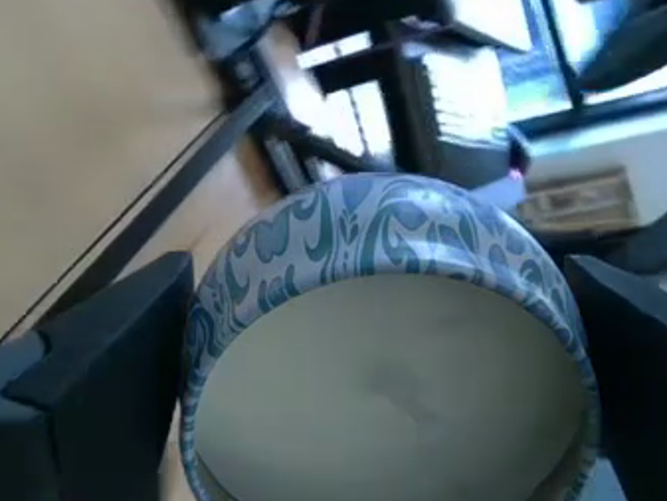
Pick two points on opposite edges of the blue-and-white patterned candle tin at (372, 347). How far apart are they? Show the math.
Actual size ≈ 5.4 cm
Endpoints: (185, 347), (584, 347)
Apparent size = 584 - 185 = 399 px
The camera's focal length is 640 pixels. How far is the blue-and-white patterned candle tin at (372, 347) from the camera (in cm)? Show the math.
Distance from the camera = focal length × actual size / apparent size = 640 × 5.4 / 399 = 8.7 cm
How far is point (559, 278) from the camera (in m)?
0.093
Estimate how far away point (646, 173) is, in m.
3.276
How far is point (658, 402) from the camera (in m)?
0.080
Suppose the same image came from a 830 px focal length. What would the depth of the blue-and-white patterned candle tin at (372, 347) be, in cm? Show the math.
Distance from the camera = focal length × actual size / apparent size = 830 × 5.4 / 399 = 11.2 cm
